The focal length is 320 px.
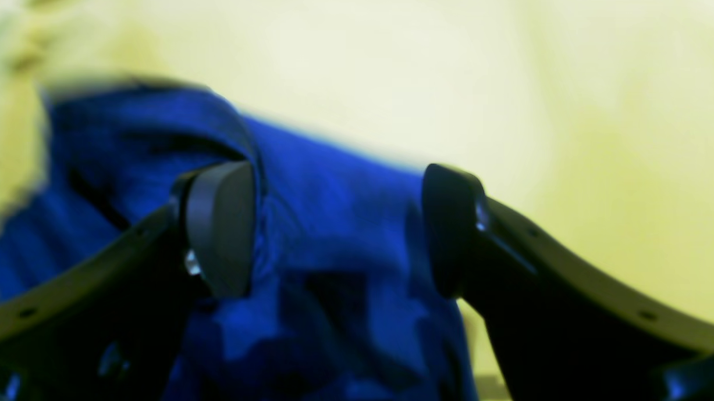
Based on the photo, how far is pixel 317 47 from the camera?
20.0cm

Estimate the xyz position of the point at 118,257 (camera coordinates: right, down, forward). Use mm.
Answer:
(-49, 12, 64)

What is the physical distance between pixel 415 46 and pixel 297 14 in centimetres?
7.8

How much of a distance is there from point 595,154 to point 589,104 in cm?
2.9

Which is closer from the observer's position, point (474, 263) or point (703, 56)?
point (474, 263)

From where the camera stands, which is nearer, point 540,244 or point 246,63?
point 540,244

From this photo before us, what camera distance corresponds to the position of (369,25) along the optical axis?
20.0cm

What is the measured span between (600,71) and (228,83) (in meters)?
0.221

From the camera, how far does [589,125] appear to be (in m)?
0.180

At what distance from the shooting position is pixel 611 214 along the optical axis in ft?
0.562

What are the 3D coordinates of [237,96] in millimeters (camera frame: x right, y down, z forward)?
(-74, -65, 198)

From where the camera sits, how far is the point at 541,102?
7.23 inches

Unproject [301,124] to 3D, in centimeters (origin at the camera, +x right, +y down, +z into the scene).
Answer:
(-3.4, -4.6, 19.3)

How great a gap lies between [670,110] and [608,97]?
0.034m

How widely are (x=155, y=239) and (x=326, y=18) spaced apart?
183 millimetres

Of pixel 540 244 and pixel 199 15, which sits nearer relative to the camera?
pixel 540 244

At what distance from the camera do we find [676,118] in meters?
0.178

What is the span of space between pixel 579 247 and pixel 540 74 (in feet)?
0.330

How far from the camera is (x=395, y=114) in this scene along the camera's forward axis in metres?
0.190

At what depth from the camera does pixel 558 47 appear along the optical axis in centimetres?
18.7

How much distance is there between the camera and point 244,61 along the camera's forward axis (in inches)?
7.87
